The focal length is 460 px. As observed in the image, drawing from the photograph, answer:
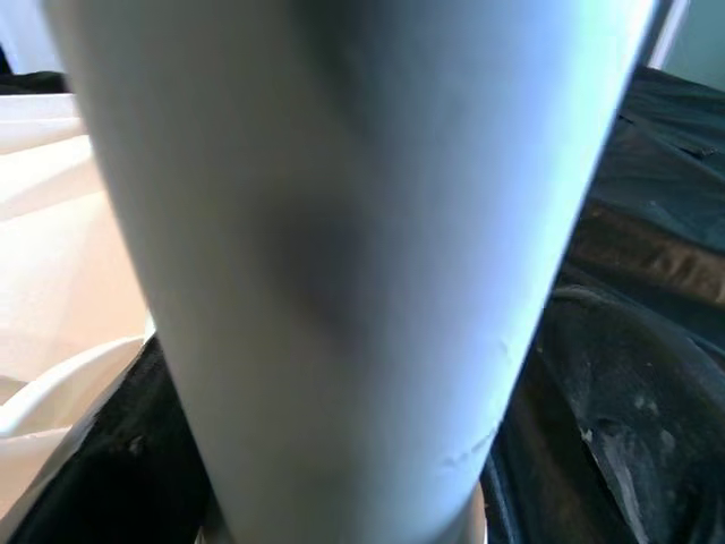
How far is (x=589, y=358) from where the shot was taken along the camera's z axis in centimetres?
7.0

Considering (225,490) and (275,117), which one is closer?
(275,117)

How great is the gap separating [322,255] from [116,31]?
0.028 m

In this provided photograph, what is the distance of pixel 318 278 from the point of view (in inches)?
1.94

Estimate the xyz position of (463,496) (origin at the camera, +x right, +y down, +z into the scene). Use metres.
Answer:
(0.013, 0.030, 0.060)

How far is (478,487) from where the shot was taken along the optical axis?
0.200ft

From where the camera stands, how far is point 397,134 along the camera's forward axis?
0.042 m

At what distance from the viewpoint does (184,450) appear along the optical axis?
60mm

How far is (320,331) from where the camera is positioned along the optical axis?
2.06 inches

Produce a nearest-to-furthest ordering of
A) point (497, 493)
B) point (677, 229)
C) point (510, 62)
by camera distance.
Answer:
1. point (510, 62)
2. point (497, 493)
3. point (677, 229)

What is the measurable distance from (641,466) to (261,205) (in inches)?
2.32

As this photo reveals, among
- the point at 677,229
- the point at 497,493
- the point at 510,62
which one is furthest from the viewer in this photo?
the point at 677,229

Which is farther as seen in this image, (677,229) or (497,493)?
(677,229)

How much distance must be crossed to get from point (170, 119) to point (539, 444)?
0.060 m

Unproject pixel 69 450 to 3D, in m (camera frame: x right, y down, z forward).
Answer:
(-0.036, 0.023, 0.057)

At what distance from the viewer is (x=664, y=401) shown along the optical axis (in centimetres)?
6.1

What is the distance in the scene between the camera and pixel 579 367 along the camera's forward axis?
0.231 ft

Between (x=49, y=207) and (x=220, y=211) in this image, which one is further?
(x=49, y=207)

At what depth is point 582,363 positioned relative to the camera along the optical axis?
0.070 metres

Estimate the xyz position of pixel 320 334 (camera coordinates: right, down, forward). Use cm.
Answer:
(-0.5, 0.8, 5.2)
